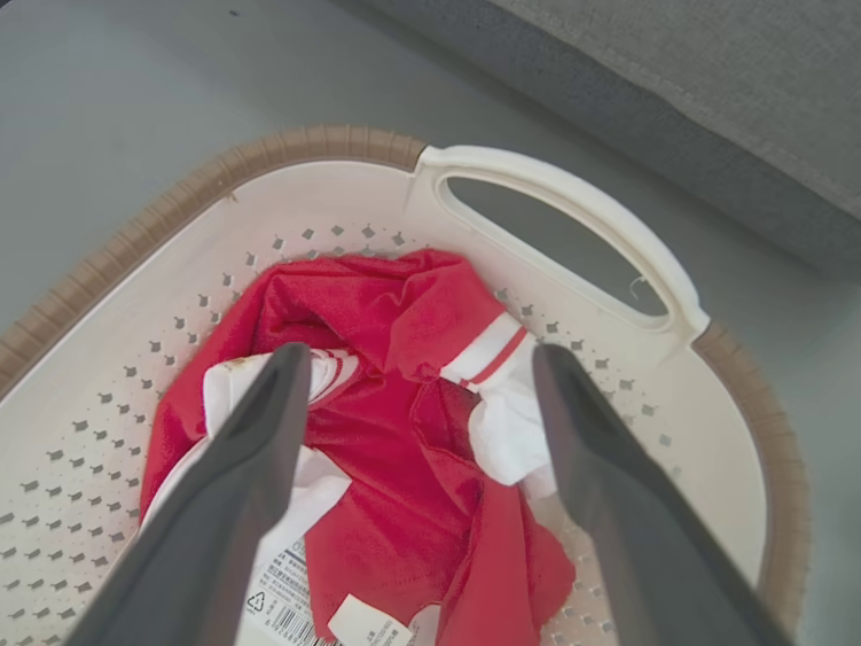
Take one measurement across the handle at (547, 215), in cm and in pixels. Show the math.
Physical span ≈ 10.4 cm
Opposite edges: (432, 147), (700, 307)
Span in pixels = √((700 − 432)² + (307 − 147)²) = 312 px
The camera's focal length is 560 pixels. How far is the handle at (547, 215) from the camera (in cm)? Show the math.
Distance = focal length × physical span / span in pixels = 560 × 10.4 / 312 = 18.7 cm
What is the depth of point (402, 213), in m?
0.219
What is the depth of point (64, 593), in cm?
23.0
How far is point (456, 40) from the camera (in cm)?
32.7
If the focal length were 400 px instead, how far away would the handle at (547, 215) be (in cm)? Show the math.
Distance = focal length × physical span / span in pixels = 400 × 10.4 / 312 = 13.3 cm
